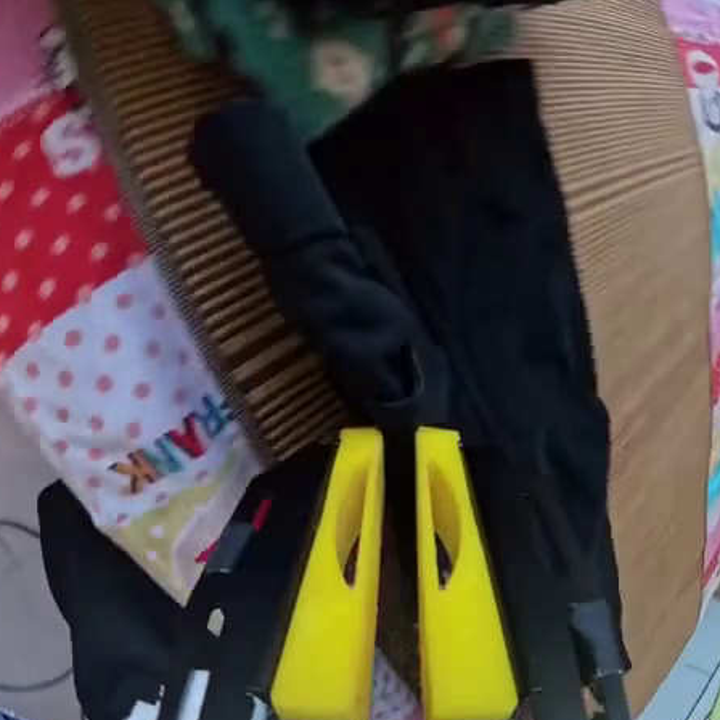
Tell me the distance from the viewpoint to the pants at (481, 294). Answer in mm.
312 mm.
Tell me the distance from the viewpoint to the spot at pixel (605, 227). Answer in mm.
429 mm.
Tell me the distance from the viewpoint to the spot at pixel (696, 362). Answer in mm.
631 mm.
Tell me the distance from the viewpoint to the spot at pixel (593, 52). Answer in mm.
394 mm.
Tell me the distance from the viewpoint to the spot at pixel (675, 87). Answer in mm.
502 mm.
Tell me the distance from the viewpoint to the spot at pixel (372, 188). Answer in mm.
274 mm.
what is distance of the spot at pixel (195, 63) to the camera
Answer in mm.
214 mm.
